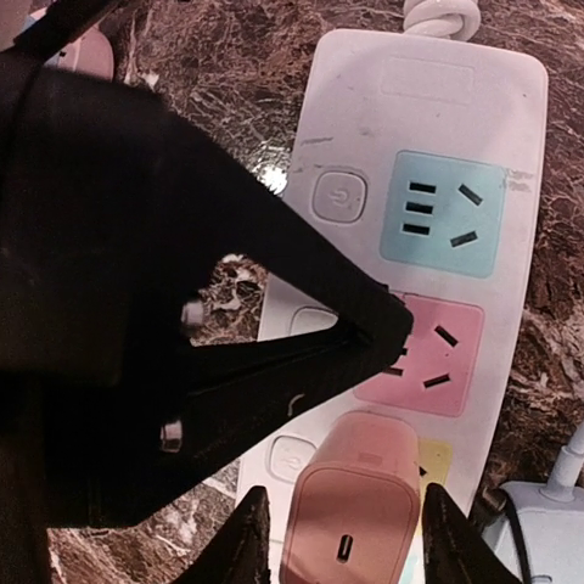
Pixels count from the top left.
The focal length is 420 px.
To centre the white power strip in the photo, should the camera be panned right or left?
Answer: right
A time-of-flight sensor at the camera times light round trips. Which gives the shorter round trip: the teal socket at (443,212) or the pink charger plug?
Answer: the pink charger plug
Suppose the image is rotated so its right edge becomes the top edge. Would the pink charger plug be below or above the white power strip?
Answer: below
If this photo were printed on thin paper and viewed from the printed side, on which side would the pink socket at (434,353) be: right or left?
Answer: right
Is a leftward move in the image the correct choice for getting from the pink charger plug to the teal socket at (443,212)?
Answer: no
Someone says the pink charger plug is farther from the camera than the pink socket at (434,353). Are they right?
Answer: no
